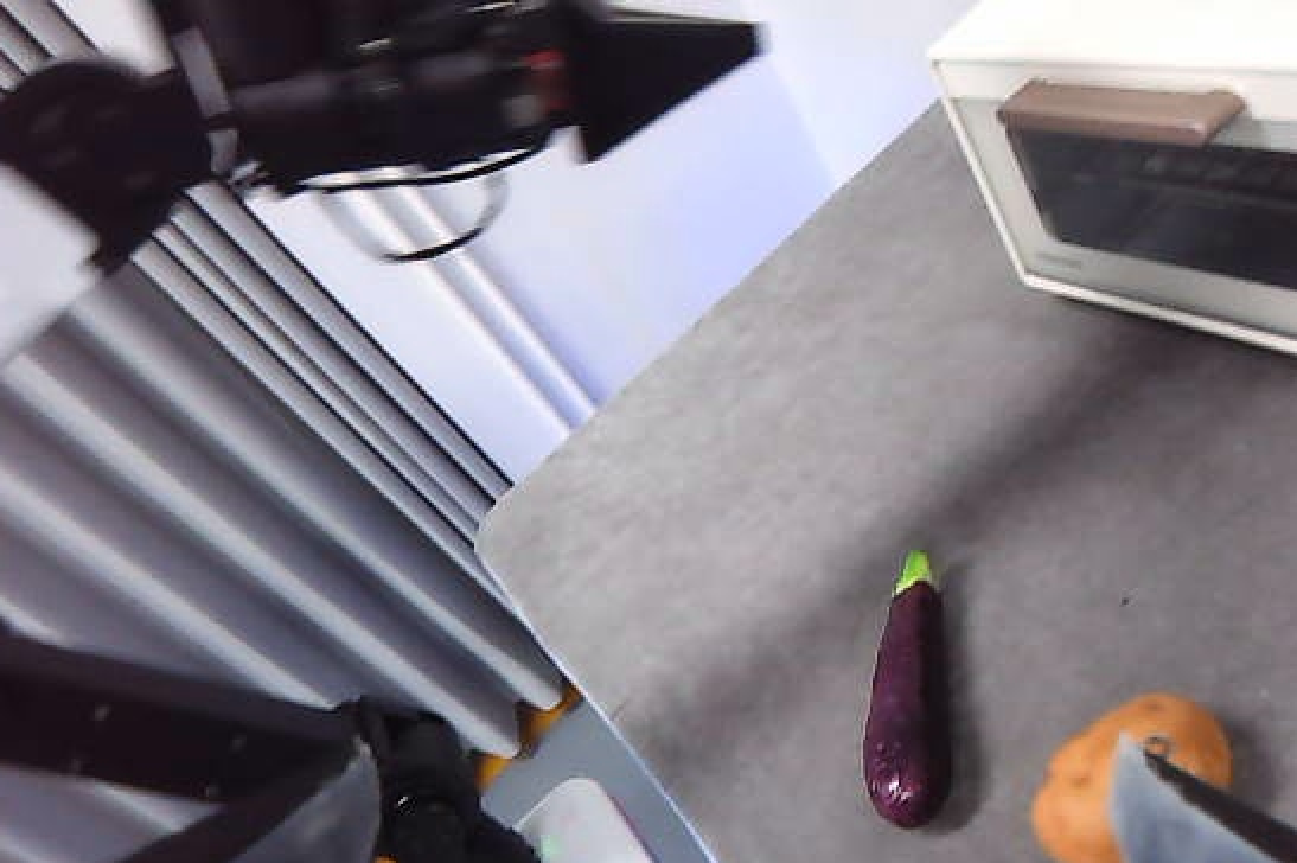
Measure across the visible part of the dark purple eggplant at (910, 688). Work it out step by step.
Real size ≈ 4.0 cm
Opposite edges: (873, 688), (947, 688)
Size in the image = 947 - 873 = 74 px
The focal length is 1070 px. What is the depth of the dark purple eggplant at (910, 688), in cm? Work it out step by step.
Depth = focal length · real size / size in the image = 1070 · 4.0 / 74 = 57.8 cm
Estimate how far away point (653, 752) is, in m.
0.67
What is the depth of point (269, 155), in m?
0.38
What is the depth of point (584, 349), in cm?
165.7
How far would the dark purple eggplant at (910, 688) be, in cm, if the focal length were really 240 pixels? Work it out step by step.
Depth = focal length · real size / size in the image = 240 · 4.0 / 74 = 13.0 cm
